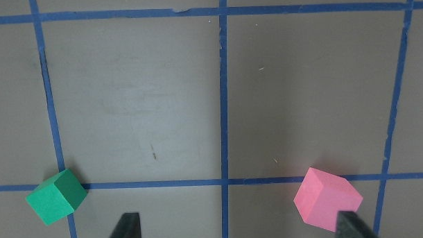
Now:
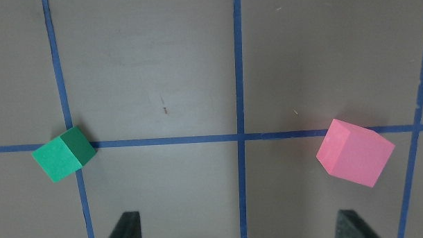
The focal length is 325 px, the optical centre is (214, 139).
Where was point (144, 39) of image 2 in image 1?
[136, 91]
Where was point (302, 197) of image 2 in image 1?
[281, 236]
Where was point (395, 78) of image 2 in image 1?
[365, 133]
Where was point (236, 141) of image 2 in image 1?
[220, 186]
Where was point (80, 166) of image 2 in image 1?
[72, 211]
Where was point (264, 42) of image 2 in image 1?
[248, 98]
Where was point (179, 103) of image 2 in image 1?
[168, 150]
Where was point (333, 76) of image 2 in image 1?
[310, 130]
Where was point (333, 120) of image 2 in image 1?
[310, 168]
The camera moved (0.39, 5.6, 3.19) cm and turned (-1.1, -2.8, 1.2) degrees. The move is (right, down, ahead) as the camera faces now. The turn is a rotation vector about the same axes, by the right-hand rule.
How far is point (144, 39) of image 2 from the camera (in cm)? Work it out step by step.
Same point in image 1: (136, 91)
Lens distortion: small
Without the rotation = (136, 91) rotated by (1.1, 2.8, -1.2) degrees = (151, 87)
Disparity in y = 87 - 39 = 48 px
Pixels from centre = 87 - 139 = -52 px
Depth = (focal length * move down - pixels from centre * move ahead) / disparity = (325 * 5.6 - (-52) * 3.19) / 48 = (1820 - (-165.88)) / 48 = 1985.88 / 48 = 41.4 cm
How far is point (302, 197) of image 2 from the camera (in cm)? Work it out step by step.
Same point in image 1: (281, 236)
Lens distortion: small
Without the rotation = (281, 236) rotated by (1.1, 2.8, -1.2) degrees = (299, 229)
Disparity in y = 229 - 197 = 32 px
Pixels from centre = 229 - 139 = 90 px
Depth = (focal length * move down - pixels from centre * move ahead) / disparity = (325 * 5.6 - 90 * 3.19) / 32 = (1820 - 287.1) / 32 = 1532.9 / 32 = 47.9 cm
